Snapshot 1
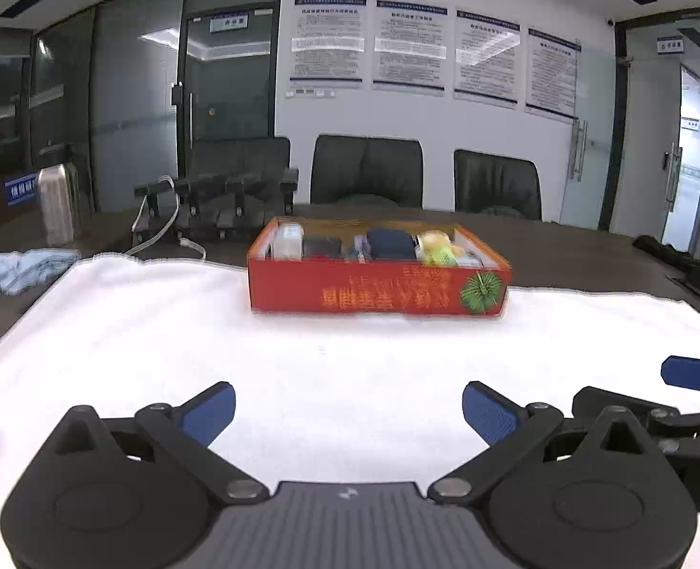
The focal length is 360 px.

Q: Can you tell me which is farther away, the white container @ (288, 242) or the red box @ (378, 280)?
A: The white container
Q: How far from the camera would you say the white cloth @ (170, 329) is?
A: 0.375 meters
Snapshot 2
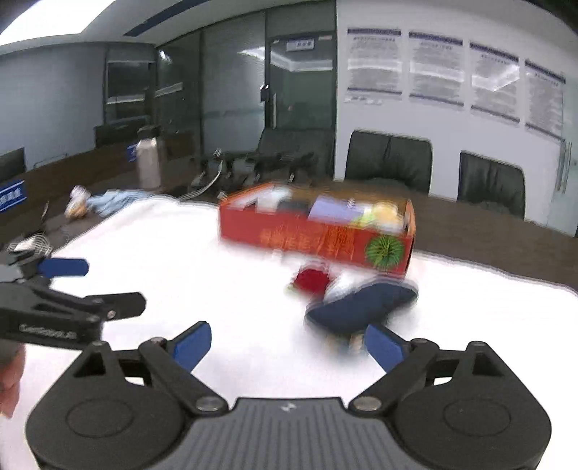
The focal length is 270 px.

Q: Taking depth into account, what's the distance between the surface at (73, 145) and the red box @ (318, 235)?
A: 3.954 meters
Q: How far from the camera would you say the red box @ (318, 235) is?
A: 0.396 meters
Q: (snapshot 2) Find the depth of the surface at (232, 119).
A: 3.170 meters
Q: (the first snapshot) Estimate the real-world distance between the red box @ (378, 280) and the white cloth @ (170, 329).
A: 0.249 meters
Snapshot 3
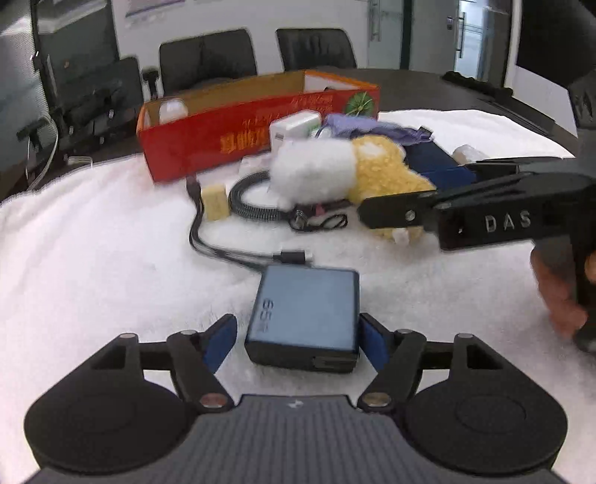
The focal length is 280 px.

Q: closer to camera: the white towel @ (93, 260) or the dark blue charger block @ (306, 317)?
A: The dark blue charger block
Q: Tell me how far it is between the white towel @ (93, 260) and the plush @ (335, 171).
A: 0.227 meters
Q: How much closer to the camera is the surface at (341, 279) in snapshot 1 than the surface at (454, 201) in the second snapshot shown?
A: 0.418 meters
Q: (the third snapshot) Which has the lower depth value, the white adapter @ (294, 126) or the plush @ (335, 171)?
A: The plush
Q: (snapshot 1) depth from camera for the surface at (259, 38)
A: 2.412 meters
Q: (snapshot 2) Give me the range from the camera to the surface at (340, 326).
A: 0.236 meters
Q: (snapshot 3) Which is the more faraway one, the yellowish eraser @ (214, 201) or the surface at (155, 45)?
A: The surface at (155, 45)
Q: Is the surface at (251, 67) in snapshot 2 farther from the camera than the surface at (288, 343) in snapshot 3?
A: Yes
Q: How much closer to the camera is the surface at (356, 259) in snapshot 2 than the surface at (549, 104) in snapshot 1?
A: 2.120 meters
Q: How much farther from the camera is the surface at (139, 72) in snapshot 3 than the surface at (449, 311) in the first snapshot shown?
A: 0.556 meters
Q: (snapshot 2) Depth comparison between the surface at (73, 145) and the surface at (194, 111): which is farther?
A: The surface at (194, 111)
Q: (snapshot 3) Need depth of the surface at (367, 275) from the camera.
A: 0.192 meters
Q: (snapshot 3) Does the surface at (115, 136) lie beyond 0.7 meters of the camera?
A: No
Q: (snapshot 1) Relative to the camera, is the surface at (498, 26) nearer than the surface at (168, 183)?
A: No
